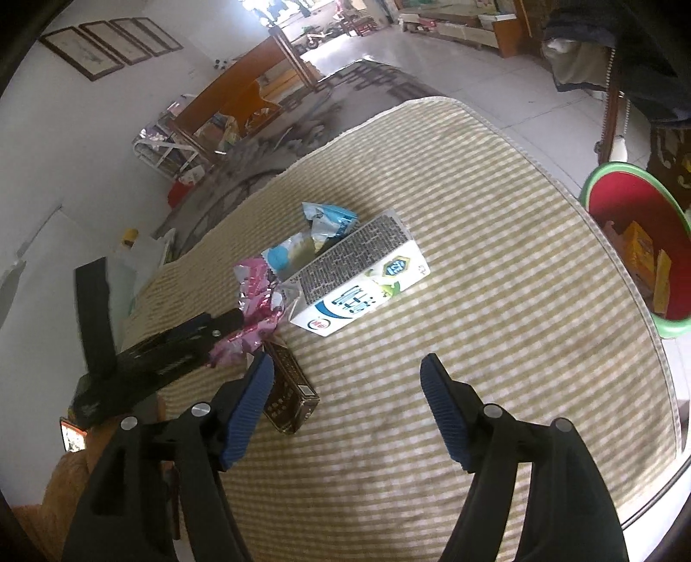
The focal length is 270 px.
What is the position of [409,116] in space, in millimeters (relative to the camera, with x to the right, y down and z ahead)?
(87, -240, 300)

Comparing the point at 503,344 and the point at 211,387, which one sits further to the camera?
the point at 211,387

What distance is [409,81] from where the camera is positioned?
34.4 cm

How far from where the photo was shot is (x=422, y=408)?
0.577 feet

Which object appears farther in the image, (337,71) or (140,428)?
(337,71)

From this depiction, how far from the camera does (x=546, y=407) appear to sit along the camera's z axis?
0.423 ft

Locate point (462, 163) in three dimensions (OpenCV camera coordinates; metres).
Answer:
(0.120, -0.131, 0.232)

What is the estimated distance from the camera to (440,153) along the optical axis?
252 millimetres

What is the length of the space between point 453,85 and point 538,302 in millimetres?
2071

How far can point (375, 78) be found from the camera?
40.5cm

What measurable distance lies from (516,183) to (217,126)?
4.941 ft

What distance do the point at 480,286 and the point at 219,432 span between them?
0.629 feet

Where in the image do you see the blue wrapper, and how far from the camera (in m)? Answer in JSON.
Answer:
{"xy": [311, 238], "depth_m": 0.219}

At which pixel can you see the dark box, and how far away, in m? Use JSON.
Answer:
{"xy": [290, 398], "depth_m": 0.211}

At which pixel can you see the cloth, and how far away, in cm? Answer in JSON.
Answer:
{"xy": [497, 303], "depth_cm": 17.5}

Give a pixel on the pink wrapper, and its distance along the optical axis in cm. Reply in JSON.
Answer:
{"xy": [255, 311], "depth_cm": 24.4}

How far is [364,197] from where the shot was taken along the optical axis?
0.922 ft

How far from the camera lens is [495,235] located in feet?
0.63

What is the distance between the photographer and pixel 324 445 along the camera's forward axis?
0.657 feet

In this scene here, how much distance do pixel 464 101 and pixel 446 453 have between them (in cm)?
189.7

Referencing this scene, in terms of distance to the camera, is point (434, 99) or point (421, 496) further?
point (434, 99)

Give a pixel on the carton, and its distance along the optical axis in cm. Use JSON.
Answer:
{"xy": [359, 281], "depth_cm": 18.7}
